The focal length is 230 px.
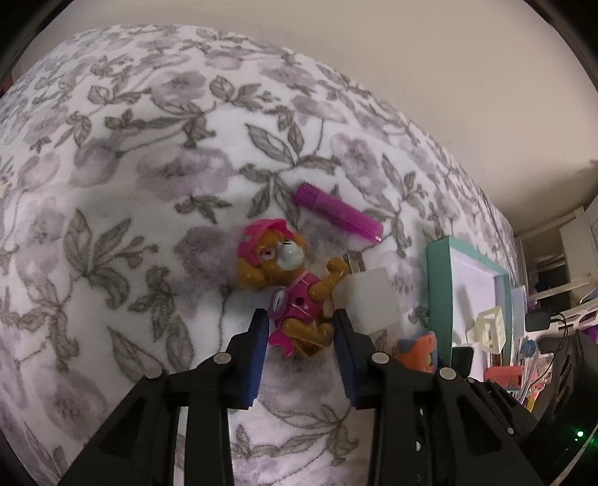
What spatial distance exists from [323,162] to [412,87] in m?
0.256

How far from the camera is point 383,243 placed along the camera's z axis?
196mm

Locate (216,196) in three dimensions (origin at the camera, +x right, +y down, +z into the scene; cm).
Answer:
(-5.7, -4.2, 14.9)

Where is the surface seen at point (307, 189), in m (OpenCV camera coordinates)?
(0.007, -0.050, 0.167)

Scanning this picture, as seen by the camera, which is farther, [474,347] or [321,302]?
[474,347]

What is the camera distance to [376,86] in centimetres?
27.9

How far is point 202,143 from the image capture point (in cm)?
15.5

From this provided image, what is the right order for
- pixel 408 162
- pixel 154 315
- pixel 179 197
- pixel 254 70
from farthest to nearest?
1. pixel 408 162
2. pixel 254 70
3. pixel 179 197
4. pixel 154 315

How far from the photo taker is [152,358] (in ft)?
0.348

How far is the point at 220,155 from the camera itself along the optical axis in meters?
0.158

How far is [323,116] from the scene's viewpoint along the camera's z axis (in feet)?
0.709

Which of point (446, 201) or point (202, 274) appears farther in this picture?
point (446, 201)

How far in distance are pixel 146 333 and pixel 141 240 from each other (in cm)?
5.7

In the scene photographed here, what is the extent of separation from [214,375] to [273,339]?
0.054 m

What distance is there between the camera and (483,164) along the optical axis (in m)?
0.327

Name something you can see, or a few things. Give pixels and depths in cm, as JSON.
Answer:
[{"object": "bed", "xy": [131, 187], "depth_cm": 12.5}]

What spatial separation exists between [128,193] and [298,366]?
166 millimetres

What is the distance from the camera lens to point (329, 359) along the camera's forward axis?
0.148 m
